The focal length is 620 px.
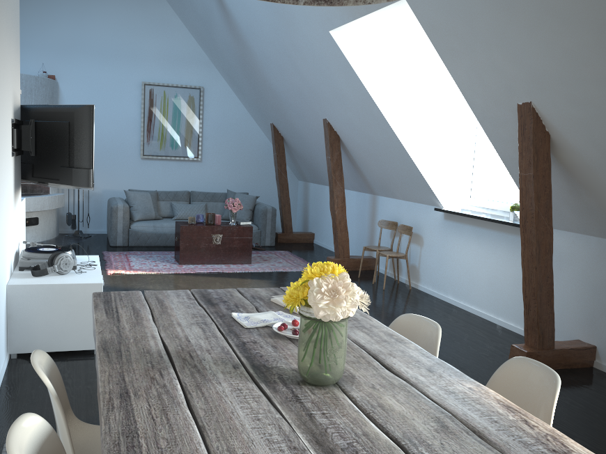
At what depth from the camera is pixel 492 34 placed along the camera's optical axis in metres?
3.97

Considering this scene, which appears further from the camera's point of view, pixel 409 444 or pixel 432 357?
pixel 432 357

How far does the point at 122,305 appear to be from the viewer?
2586mm

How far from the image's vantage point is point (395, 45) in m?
6.06

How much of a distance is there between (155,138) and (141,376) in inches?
331

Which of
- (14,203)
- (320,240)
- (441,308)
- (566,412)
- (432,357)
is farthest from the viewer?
(320,240)

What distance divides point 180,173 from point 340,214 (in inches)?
137

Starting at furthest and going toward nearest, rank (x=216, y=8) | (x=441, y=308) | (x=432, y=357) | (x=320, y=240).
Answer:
(x=320, y=240) → (x=216, y=8) → (x=441, y=308) → (x=432, y=357)

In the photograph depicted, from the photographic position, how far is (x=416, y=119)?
6244 millimetres

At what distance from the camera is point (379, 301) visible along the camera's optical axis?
6271 mm

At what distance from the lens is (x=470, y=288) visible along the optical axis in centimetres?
605

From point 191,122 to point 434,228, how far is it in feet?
16.1

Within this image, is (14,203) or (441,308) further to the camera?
(441,308)

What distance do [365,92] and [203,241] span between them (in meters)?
2.83

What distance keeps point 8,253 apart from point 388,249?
4343 millimetres

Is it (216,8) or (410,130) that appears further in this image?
(216,8)

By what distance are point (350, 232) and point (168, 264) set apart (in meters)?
2.61

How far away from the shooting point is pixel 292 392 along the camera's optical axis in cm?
176

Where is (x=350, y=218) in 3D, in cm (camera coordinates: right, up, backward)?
(67, 11, -869)

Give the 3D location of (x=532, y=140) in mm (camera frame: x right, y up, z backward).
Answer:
(1527, 577, -4169)

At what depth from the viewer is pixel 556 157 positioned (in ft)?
14.2

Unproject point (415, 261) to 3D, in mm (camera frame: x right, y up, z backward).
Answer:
(1271, -391, -7023)

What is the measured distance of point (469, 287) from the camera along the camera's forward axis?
6.07m
